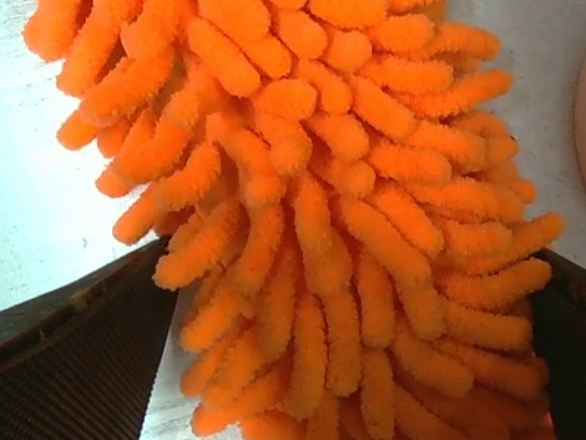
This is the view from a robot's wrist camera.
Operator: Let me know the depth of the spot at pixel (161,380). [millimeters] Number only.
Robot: 161
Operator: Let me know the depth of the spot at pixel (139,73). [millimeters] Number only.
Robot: 117
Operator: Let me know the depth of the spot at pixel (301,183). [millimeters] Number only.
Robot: 117
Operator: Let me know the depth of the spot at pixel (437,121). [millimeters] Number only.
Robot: 122
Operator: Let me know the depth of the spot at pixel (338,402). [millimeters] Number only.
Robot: 125
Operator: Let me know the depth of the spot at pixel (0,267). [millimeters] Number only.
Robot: 159
